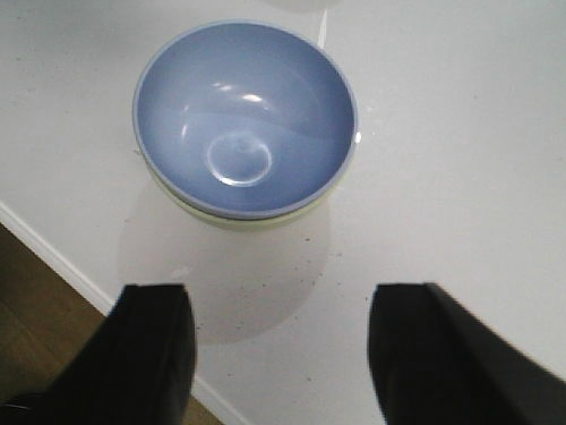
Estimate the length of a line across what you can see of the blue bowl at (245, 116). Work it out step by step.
Actual size ≈ 13.2 cm
Edge pixels: (134, 120), (356, 120)
Apparent size = 356 - 134 = 222 px
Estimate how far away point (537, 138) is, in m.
0.41
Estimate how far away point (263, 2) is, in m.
0.47
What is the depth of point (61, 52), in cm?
44.0
